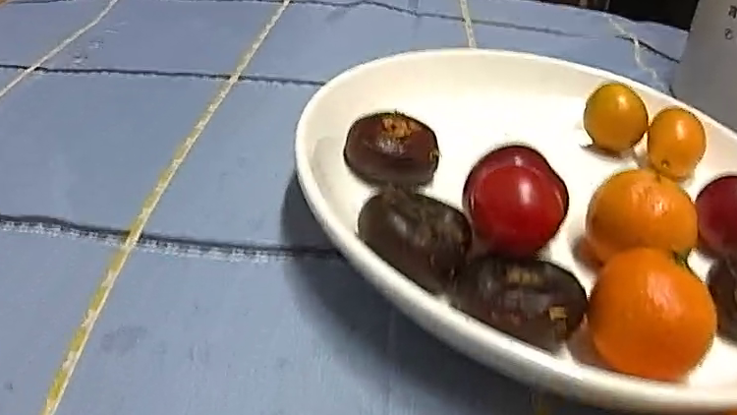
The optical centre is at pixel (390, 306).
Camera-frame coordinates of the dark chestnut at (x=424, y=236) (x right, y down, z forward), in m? (0.013, -0.020, 0.198)
